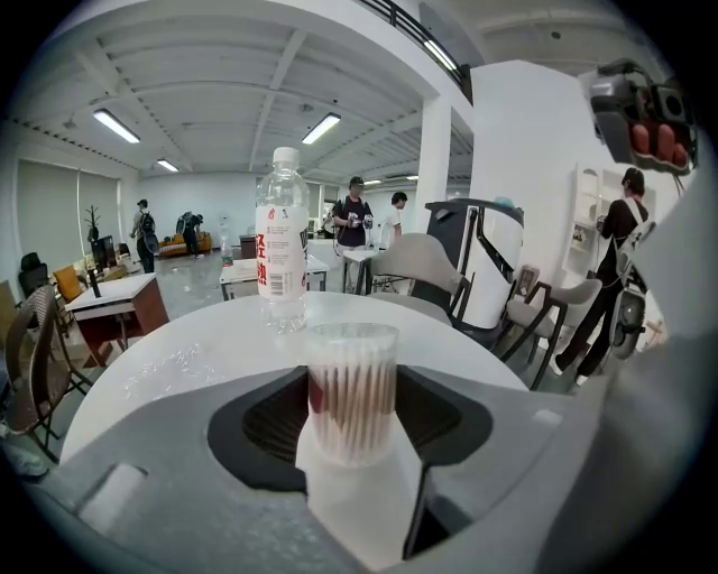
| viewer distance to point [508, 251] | 84.2 cm |
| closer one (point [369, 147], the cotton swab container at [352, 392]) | The cotton swab container at [352, 392] |
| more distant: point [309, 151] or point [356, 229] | Point [309, 151] |
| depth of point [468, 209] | 95.3 cm |
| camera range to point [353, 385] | 8.3 cm |
